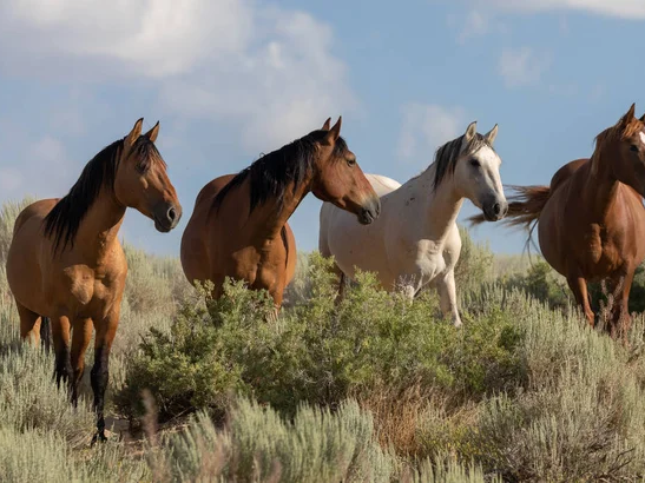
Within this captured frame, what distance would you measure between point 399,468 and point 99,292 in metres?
3.25

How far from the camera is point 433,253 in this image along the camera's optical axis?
712 inches

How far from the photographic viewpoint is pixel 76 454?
1340 centimetres

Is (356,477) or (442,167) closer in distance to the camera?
(356,477)

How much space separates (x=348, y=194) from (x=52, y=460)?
5.72 metres

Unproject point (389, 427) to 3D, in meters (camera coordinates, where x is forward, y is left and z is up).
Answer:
(13.08, -0.45, -1.23)

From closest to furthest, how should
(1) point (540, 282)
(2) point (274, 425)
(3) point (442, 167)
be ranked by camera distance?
(2) point (274, 425), (3) point (442, 167), (1) point (540, 282)

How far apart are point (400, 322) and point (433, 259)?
437cm

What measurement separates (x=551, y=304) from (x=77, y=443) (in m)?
14.6

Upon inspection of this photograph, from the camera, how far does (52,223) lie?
1501cm

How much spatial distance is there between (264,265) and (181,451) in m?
5.84

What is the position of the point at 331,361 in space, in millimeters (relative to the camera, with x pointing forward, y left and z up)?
(13187, -63, -801)

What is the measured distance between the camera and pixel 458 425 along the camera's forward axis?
13388 millimetres

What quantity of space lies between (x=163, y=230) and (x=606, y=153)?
5.95m

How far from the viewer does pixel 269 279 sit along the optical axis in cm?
1572

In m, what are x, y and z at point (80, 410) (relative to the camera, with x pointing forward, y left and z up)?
(13.95, 1.71, -1.20)

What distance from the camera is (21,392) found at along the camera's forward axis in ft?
46.1

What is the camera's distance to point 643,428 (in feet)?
42.7

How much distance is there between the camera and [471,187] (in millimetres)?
17278

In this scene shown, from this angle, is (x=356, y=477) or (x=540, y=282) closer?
(x=356, y=477)

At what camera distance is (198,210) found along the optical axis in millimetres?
17409

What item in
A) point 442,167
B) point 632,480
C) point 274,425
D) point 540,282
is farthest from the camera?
point 540,282
